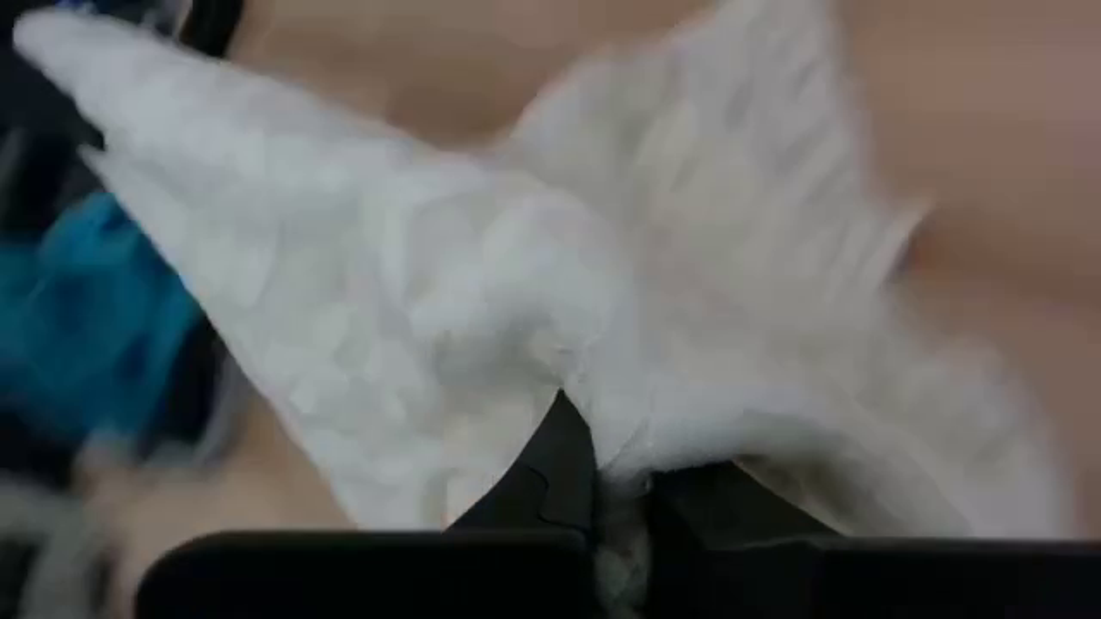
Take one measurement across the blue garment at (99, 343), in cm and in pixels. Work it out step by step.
Actual size ≈ 17.5 cm
Edge pixels: (99, 195), (99, 429)
Apparent size = 429 − 195 = 234 px
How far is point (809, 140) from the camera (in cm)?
19.8
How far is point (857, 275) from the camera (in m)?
0.180
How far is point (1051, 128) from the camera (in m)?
0.160
